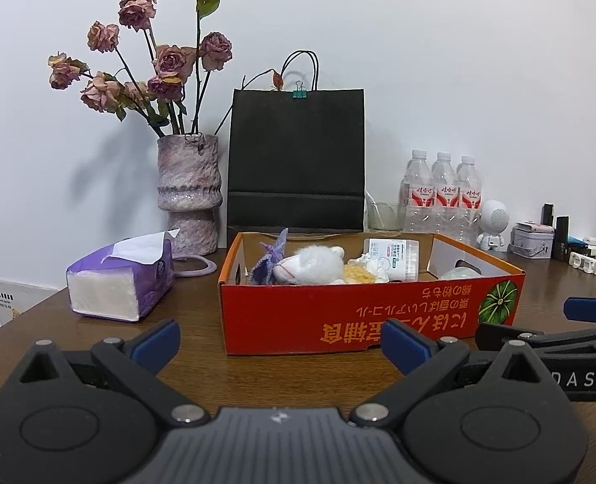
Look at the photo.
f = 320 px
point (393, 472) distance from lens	4.2 cm
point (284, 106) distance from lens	55.2 cm
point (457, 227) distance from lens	64.4 cm
